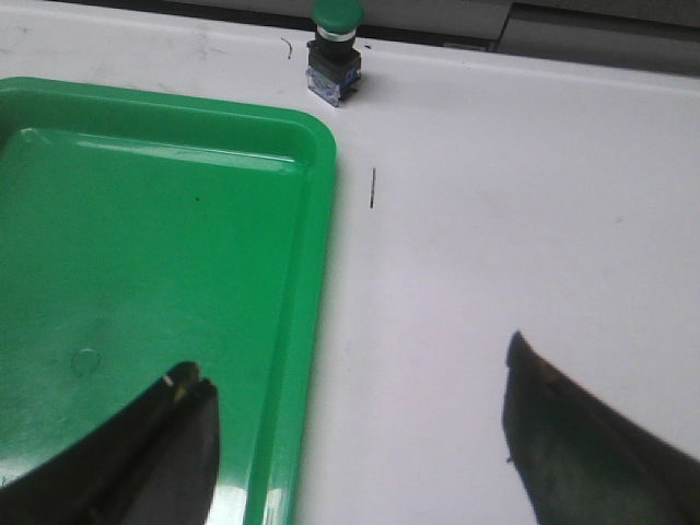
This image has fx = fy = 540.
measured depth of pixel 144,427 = 8cm.
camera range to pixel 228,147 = 40cm.
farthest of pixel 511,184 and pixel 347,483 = Pixel 511,184.
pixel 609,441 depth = 8cm.
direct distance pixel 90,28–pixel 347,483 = 42cm.
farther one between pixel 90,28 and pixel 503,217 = Pixel 90,28.
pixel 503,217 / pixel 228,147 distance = 21cm.
